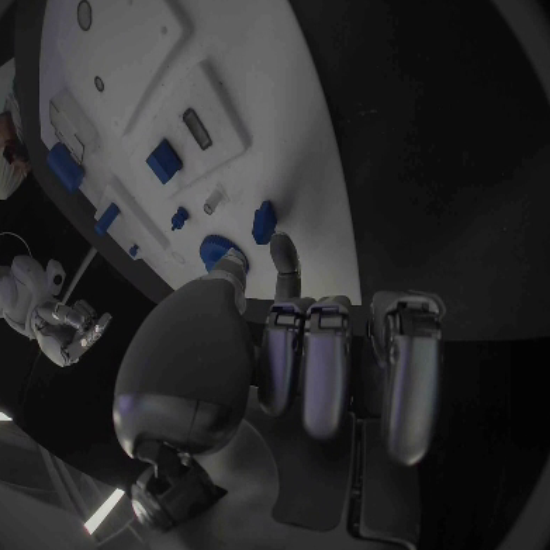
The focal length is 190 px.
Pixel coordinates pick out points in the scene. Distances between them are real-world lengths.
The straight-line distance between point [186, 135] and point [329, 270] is 0.150 meters.
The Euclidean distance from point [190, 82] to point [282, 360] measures 0.127 meters.
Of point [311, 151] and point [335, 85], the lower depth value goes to point [335, 85].
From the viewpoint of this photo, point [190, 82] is 0.083 meters away.
